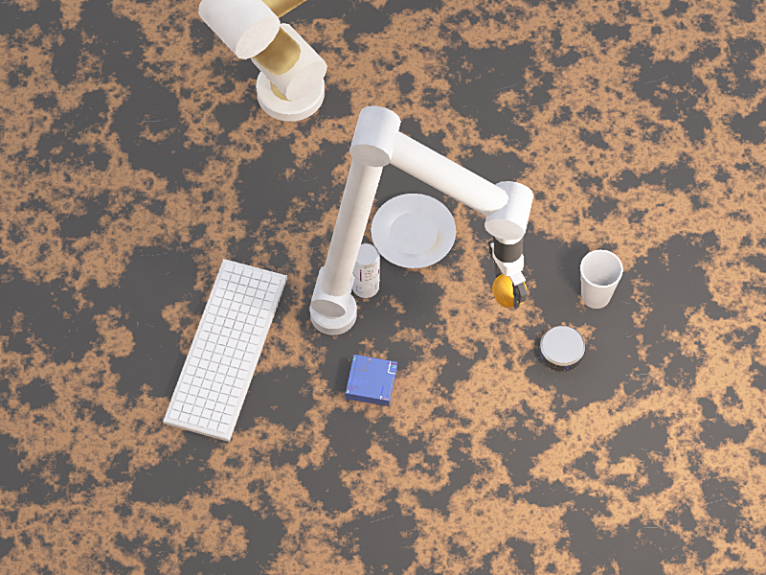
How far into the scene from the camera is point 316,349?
3898 mm

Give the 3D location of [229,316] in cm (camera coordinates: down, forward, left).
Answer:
(5.6, 391.0, 29.4)

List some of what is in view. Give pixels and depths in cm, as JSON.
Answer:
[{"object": "can", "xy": [367, 271], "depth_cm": 384.5}, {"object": "plate", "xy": [413, 230], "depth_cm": 401.2}]

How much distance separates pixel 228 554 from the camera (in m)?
3.711

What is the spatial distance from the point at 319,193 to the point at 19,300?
62.3 cm

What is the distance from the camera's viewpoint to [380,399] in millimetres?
3823

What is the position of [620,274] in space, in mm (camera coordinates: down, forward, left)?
(-24, 3846, -448)

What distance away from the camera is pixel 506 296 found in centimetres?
365.1

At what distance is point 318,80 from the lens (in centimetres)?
406.8

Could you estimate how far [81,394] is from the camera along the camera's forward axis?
3.854 metres

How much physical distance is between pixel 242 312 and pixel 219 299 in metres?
0.052

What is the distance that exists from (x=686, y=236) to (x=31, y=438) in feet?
4.345

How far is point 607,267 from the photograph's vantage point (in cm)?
390.6

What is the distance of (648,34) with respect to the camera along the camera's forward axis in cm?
422.8

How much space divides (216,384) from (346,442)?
0.879 ft

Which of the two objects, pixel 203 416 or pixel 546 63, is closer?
pixel 203 416
